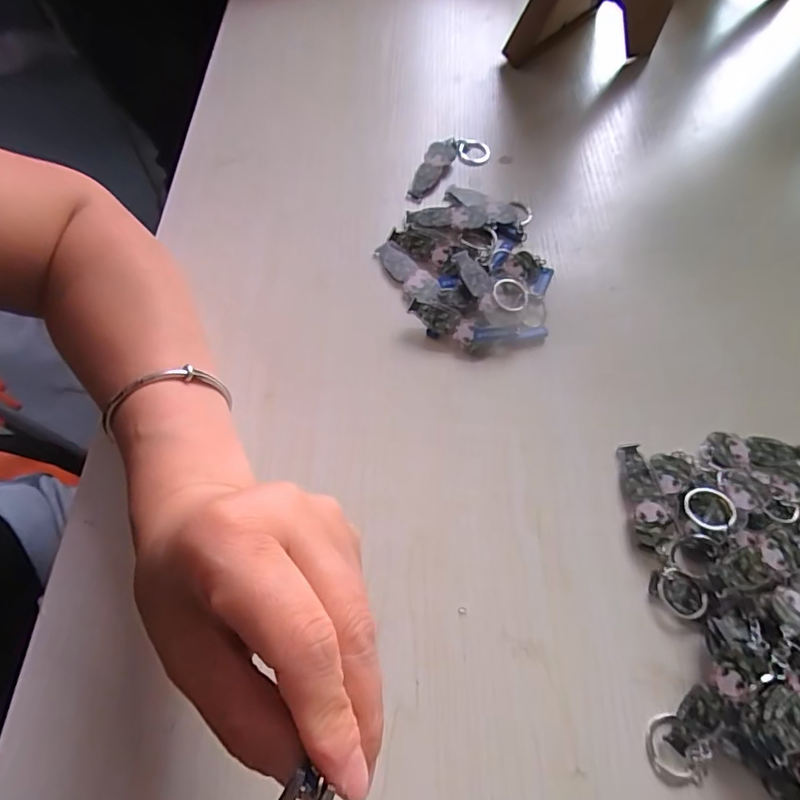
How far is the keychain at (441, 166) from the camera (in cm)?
38.7
